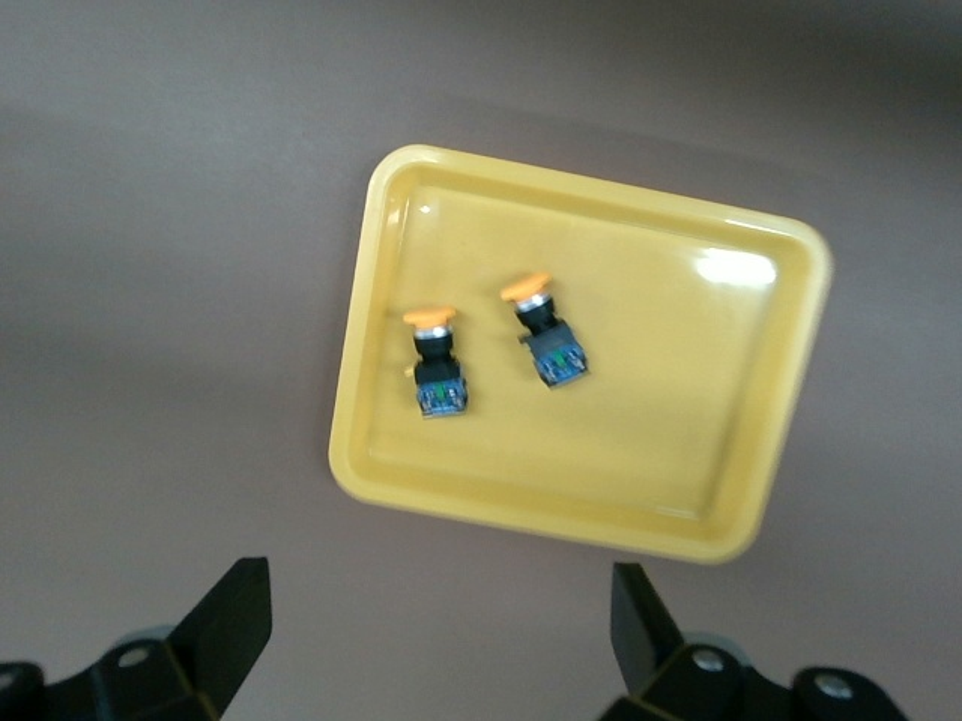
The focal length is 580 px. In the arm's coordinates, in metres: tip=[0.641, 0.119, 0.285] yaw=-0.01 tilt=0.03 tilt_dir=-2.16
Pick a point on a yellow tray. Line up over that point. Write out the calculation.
Yellow tray: at (689, 299)
Where the gripper would land: (473, 386)
Error right in the picture ≈ 0.165 m
Error up in the picture ≈ 0.066 m
Picture right, in the arm's axes = (cos(yaw), sin(yaw)) = (cos(-0.01), sin(-0.01)) = (1.000, -0.010)
Picture up, in the arm's axes = (-sin(yaw), cos(yaw)) = (0.010, 1.000)
Move = error right × picture right + error up × picture up = 0.165 × (1.000, -0.010) + 0.066 × (0.010, 1.000) = (0.166, 0.064) m
New position = tip + move = (0.641, 0.119) + (0.166, 0.064) = (0.807, 0.183) m
Distance to move = √(0.166² + 0.064²) = 0.178 m
Lined up before the move (within 0.02 m)? 0.178 ≥ 0.02, so no
